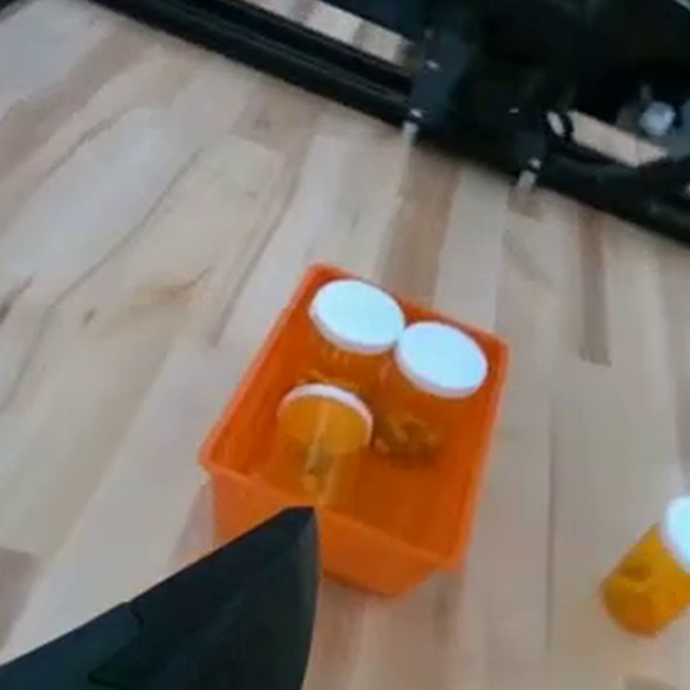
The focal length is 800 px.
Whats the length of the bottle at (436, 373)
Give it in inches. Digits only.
2.9

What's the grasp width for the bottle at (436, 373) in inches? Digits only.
1.7

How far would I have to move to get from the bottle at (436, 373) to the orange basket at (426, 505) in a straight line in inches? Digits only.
2.7

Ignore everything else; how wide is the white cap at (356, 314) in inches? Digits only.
1.7

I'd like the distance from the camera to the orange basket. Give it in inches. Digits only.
15.7

